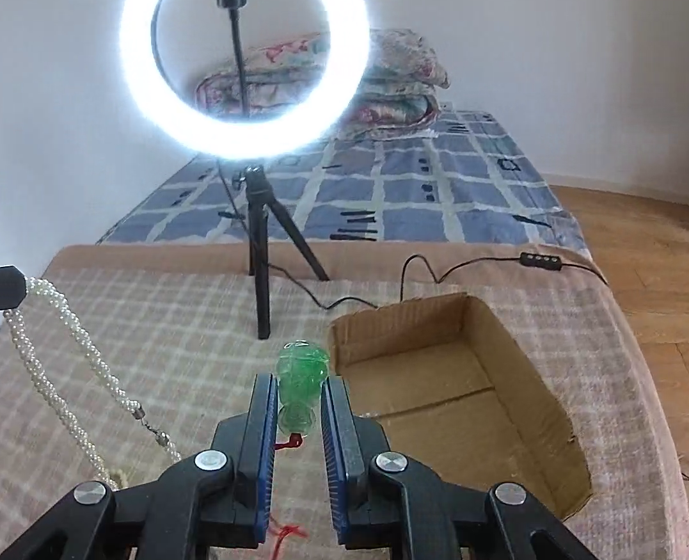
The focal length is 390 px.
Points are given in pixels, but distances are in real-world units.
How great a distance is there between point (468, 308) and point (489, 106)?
1340 mm

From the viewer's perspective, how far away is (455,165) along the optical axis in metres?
0.928

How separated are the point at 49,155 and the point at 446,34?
1.402m

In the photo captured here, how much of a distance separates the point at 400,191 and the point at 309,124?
479 mm

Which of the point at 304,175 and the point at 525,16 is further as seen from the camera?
the point at 525,16

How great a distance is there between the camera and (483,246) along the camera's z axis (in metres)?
0.593

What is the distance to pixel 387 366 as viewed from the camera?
1.344 ft

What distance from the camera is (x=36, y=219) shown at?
57.1 centimetres

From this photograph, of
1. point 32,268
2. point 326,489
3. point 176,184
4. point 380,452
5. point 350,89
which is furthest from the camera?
point 176,184

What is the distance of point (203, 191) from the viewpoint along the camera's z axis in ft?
2.925

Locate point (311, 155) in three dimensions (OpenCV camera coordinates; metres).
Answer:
(-0.083, -0.337, 1.029)

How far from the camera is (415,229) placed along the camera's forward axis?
678mm

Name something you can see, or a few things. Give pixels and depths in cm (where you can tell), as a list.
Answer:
- necklace (87, 348)
- box (456, 381): 38.6 cm
- green pendant (302, 379): 11.3 cm
- red cord (287, 532)

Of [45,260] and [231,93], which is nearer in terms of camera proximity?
[45,260]

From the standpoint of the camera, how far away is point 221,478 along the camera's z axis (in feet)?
0.228

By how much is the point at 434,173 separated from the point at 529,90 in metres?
0.900

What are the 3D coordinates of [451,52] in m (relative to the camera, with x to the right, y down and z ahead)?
(0.449, -0.882, 1.327)

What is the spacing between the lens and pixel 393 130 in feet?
3.580
